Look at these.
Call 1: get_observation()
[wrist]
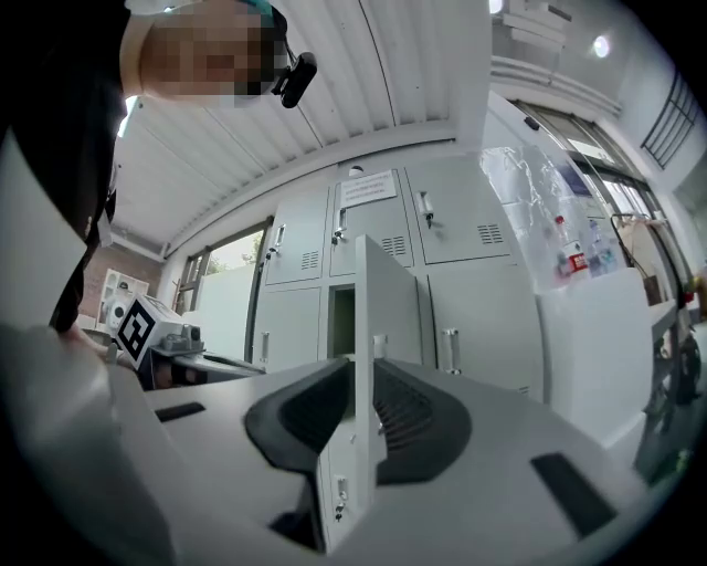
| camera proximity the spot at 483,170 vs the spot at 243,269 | The spot at 483,170 |
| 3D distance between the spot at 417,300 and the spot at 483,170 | 0.564 m |
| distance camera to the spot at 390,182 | 0.573 m |
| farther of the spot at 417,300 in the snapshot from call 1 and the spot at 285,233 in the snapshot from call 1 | The spot at 285,233 in the snapshot from call 1 |
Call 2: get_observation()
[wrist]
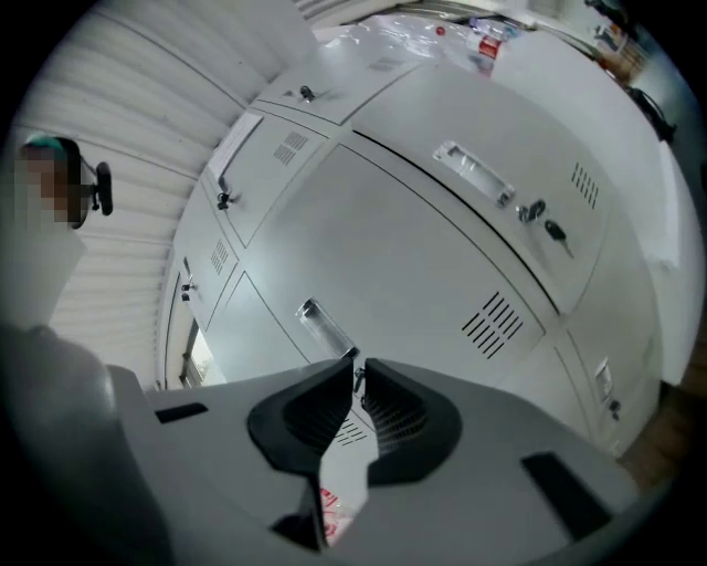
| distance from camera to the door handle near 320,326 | 0.245 m |
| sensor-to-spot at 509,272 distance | 0.167 m |
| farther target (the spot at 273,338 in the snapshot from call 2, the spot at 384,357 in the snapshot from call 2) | The spot at 273,338 in the snapshot from call 2 |
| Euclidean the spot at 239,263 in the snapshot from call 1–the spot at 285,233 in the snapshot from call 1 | 1.888 m |
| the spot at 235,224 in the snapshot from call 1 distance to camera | 2.043 m |
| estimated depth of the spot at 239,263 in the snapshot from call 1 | 2.010 m |
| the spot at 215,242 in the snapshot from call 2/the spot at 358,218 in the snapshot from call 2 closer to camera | The spot at 358,218 in the snapshot from call 2 |
